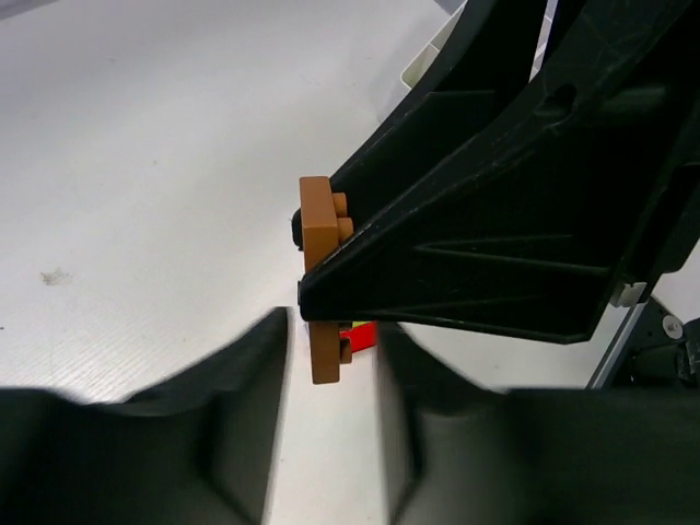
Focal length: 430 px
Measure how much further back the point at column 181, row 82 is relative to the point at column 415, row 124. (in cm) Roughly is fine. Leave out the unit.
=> 32
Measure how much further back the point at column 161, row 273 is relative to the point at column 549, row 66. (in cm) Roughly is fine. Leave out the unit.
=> 29
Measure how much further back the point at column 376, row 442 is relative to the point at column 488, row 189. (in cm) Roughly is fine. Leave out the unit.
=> 28
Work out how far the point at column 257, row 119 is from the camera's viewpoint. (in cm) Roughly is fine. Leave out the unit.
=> 47
